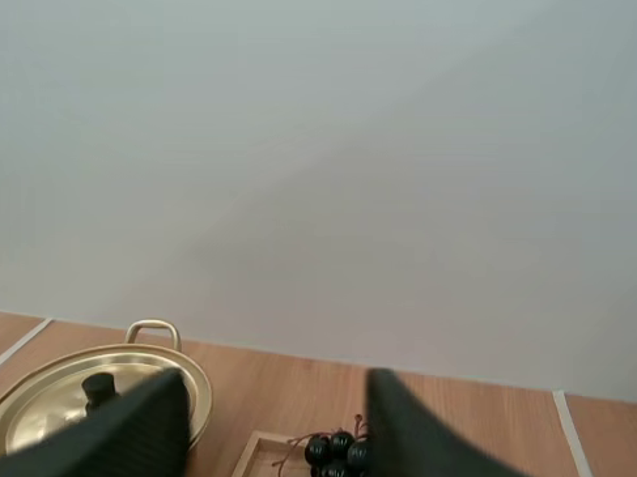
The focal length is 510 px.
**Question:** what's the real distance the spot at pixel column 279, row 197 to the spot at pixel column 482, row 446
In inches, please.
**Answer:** 12.0

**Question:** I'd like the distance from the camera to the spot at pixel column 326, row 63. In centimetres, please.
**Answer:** 44.9

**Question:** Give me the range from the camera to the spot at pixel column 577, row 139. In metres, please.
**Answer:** 0.430

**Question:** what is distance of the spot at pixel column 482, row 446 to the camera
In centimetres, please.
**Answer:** 45.8

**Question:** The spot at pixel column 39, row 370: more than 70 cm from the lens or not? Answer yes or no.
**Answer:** no

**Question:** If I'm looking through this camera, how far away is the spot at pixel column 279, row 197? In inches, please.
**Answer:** 20.1

